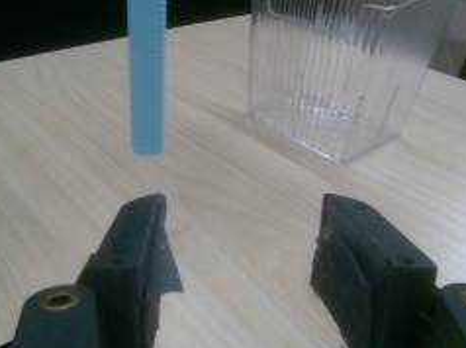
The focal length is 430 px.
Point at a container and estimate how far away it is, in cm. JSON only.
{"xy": [324, 0], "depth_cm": 33.9}
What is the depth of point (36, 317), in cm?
6.3
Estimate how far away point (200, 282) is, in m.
0.210
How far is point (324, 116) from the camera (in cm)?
29.0
